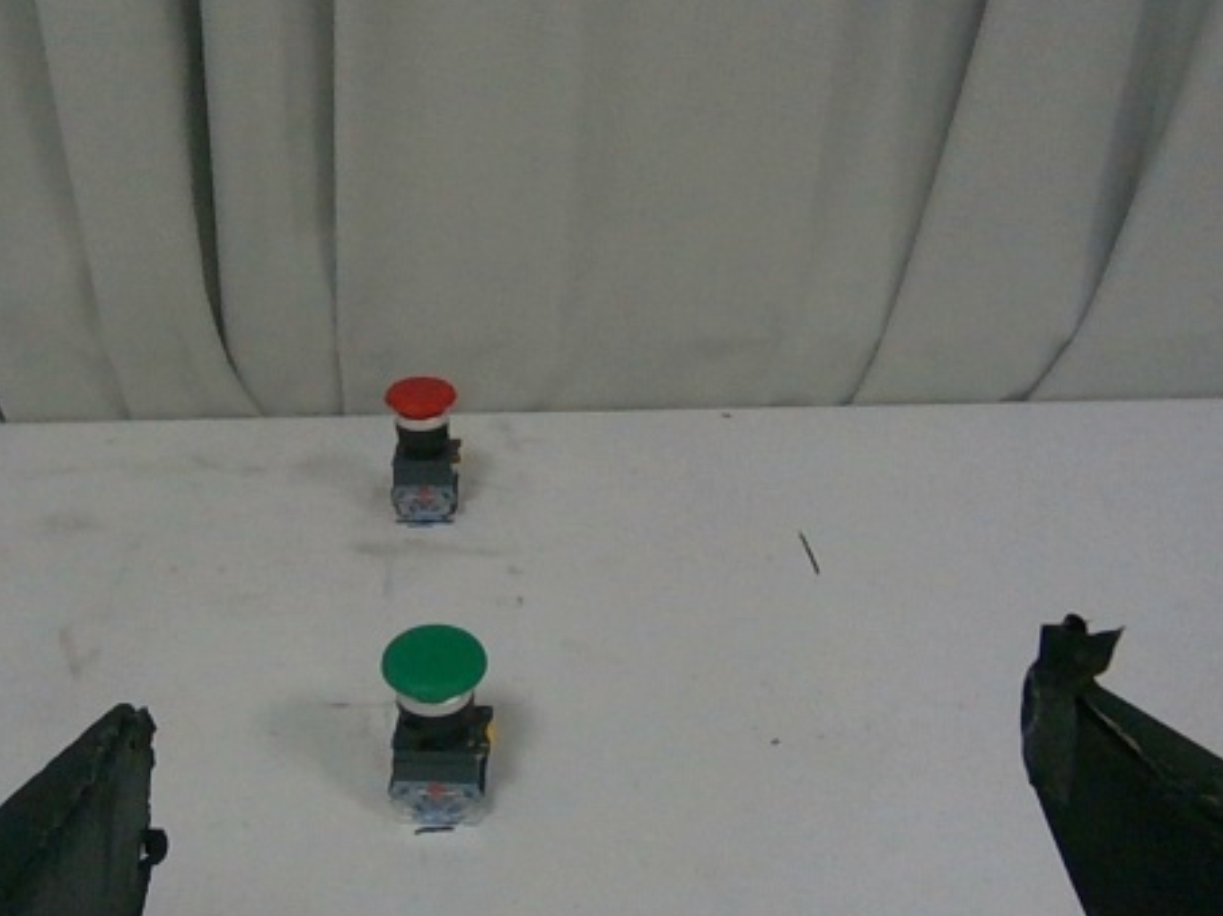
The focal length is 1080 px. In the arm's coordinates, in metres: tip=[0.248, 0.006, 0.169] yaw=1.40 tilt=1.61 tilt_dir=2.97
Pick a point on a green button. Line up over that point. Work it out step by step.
Green button: pixel (432, 664)
Spot straight below the gripper: below the image
Offset right in the image ~ -0.024 m
Offset up in the image ~ 0.226 m
Image right, in the arm's axes = (cos(yaw), sin(yaw)) = (cos(1.40), sin(1.40)) = (0.170, 0.985)
Image up, in the arm's axes = (-sin(yaw), cos(yaw)) = (-0.985, 0.170)
Move = offset right * image right + offset up * image up = -0.024 * (0.170, 0.985) + 0.226 * (-0.985, 0.170) = (-0.227, 0.015) m
New position = tip + move = (0.248, 0.006) + (-0.227, 0.015) = (0.021, 0.021) m
Length of the move = sqrt((-0.227)**2 + 0.015**2) = 0.227 m
Lined up already (within 0.02 m)? 0.227 >= 0.02, so no
